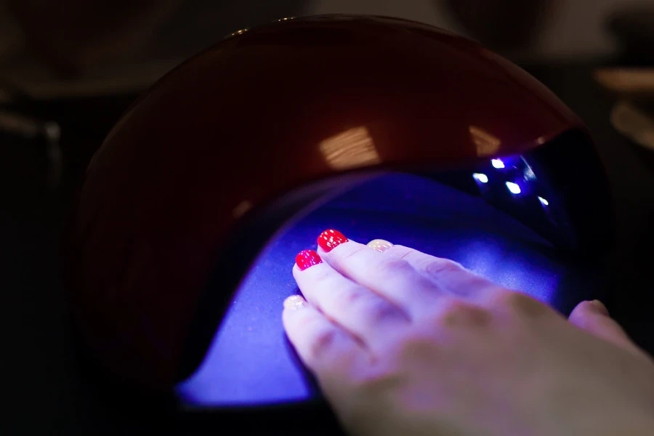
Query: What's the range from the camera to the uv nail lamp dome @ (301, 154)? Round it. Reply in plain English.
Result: The range from the camera to the uv nail lamp dome @ (301, 154) is 31 cm.
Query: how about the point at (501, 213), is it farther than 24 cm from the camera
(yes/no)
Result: Yes.
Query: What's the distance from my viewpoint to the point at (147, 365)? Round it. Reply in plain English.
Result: The z-distance from the camera to the point at (147, 365) is 32 cm.
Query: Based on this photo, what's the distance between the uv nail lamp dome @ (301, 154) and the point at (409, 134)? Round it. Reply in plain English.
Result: The direct distance between the uv nail lamp dome @ (301, 154) and the point at (409, 134) works out to 4 cm.
